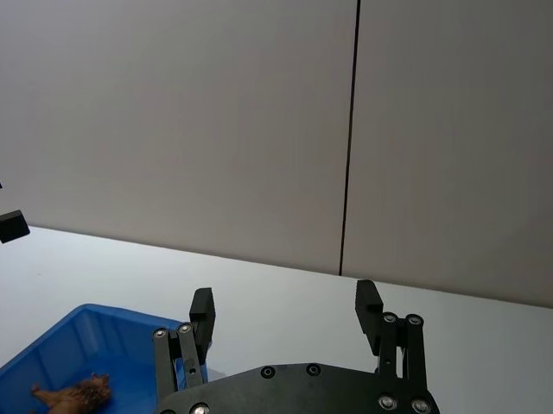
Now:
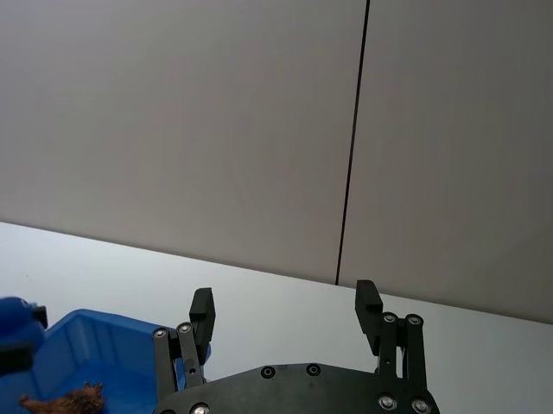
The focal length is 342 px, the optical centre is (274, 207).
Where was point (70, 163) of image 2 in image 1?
[74, 163]
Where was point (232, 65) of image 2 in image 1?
[227, 61]
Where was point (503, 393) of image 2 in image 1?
[501, 378]
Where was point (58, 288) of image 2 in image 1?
[66, 285]
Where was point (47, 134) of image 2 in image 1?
[51, 134]
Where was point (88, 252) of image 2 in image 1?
[95, 249]
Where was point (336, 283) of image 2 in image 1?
[339, 273]
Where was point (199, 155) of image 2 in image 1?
[198, 151]
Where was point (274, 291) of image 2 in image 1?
[276, 283]
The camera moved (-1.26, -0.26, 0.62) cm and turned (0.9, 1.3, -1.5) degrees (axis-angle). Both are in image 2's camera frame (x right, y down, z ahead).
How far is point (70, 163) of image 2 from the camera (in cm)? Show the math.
Match in image 1: (74, 163)
Lens distortion: small
With the camera's turn undone = (74, 163) rotated by (-0.9, -1.3, 1.5) degrees = (65, 163)
Parallax in x = 65 - 70 = -5 px, too small to triangulate
Depth by eye: about 67.0 cm
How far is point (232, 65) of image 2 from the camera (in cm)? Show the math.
Match in image 1: (227, 61)
Lens distortion: small
With the camera's turn undone = (227, 61) rotated by (-0.9, -1.3, 1.5) degrees = (223, 66)
Parallax in x = 223 - 232 = -9 px, too small to triangulate
Depth by eye: about 50.1 cm
